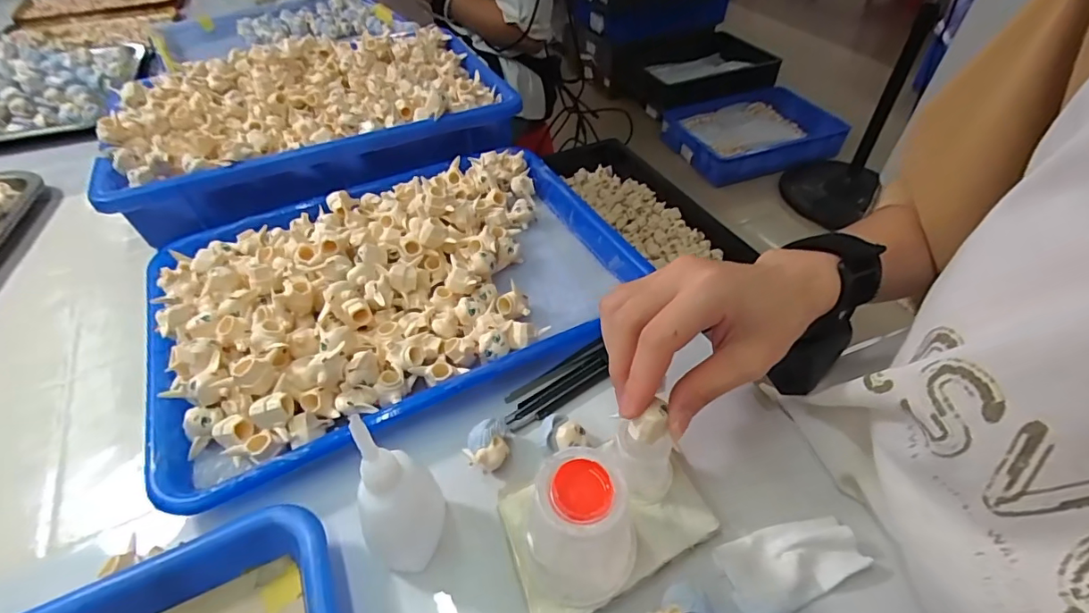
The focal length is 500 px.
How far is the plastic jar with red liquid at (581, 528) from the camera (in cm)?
23.1
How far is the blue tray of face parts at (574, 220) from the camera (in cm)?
37.4
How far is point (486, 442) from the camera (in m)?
0.279
